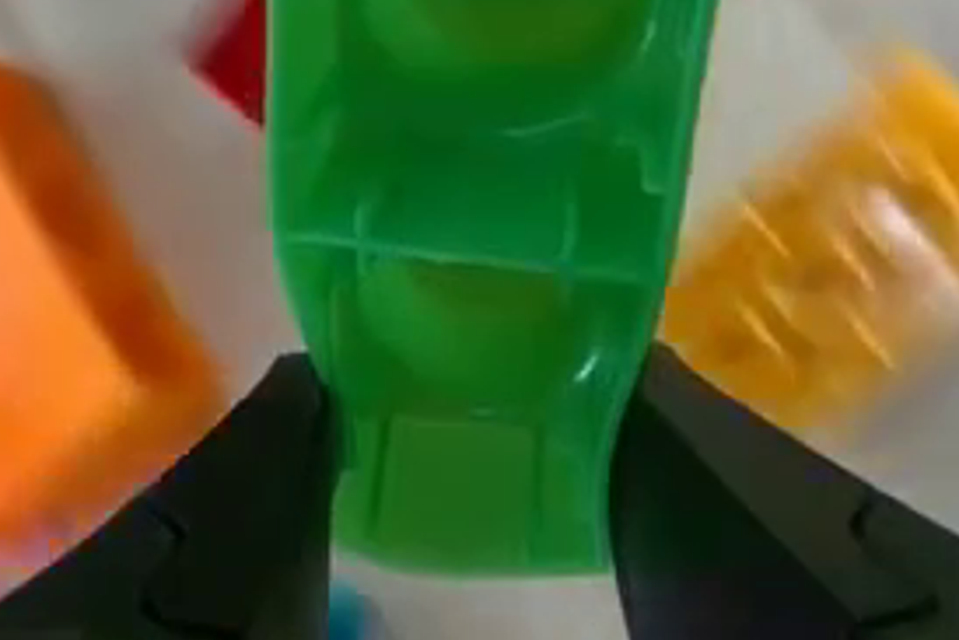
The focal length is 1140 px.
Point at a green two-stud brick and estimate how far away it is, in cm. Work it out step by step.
Pixel: (488, 159)
Edges: (266, 176), (685, 201)
Apparent size = sqrt((685 - 266)^2 + (201 - 176)^2) = 420 px
Actual size ≈ 3.2 cm
Depth = focal length * actual size / apparent size = 1140 * 3.2 / 420 = 8.7 cm
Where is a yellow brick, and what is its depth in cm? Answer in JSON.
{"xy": [873, 243], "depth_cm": 15.7}
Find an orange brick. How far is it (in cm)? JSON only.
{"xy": [26, 274], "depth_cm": 20.8}
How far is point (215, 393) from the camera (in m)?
0.218
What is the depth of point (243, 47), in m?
0.208
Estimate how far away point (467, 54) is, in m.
0.086
